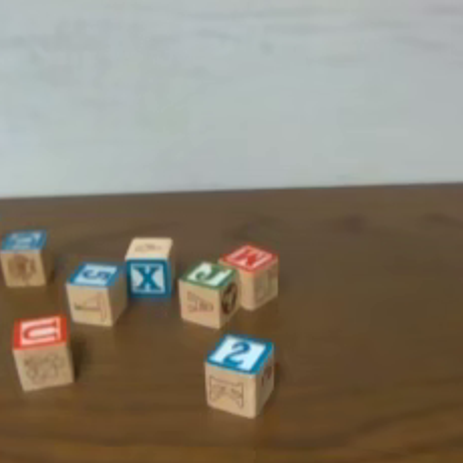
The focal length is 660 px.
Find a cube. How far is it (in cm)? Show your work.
Pixel: (240, 361)
Edge pixels: (231, 411), (247, 339)
Size in pixels = sqrt((247 - 231)^2 + (411 - 339)^2) = 74 px
Physical size: about 4.0 cm
Distance from the camera = focal length * physical size / size in pixels = 660 * 4.0 / 74 = 35.7 cm
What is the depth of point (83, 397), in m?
0.38
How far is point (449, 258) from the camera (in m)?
0.49
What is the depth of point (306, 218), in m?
0.56
